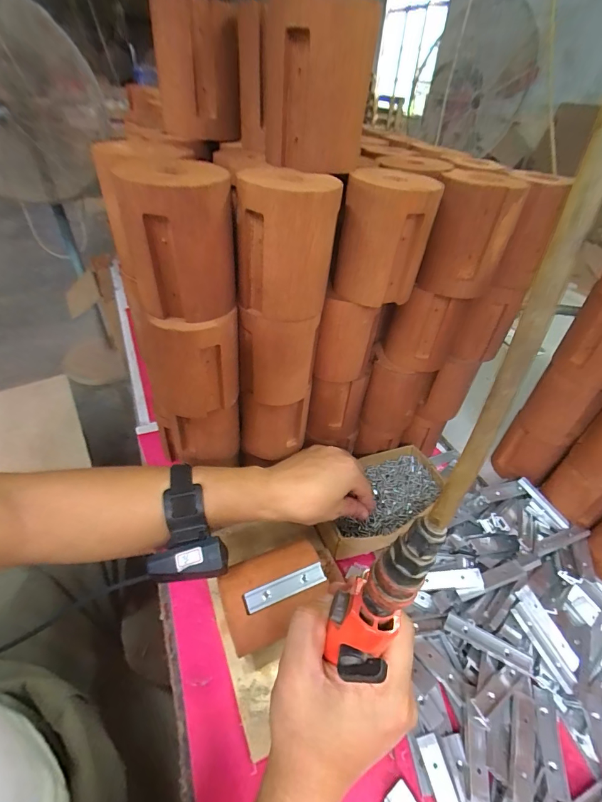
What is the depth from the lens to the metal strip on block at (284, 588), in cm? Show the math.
Edges: (244, 605), (323, 570)
Physical size parallel to the image plane ≈ 8.4 cm
Size in the image = √((323 - 244)² + (605 - 570)²) = 86 px
Focal length ≈ 370 px
Distance from the camera = focal length · physical size / size in the image = 370 · 8.4 / 86 = 36.1 cm
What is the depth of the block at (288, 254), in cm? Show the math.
Edges: (286, 168), (286, 321)
Physical size parallel to the image plane ≈ 12.4 cm
Size in the image = 321 - 168 = 153 px
Distance from the camera = focal length · physical size / size in the image = 370 · 12.4 / 153 = 30.0 cm
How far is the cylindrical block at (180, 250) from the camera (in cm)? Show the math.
Edges: (175, 160), (174, 319)
Physical size parallel to the image plane ≈ 12.3 cm
Size in the image = √((175 - 174)² + (319 - 160)²) = 159 px
Distance from the camera = focal length · physical size / size in the image = 370 · 12.3 / 159 = 28.6 cm
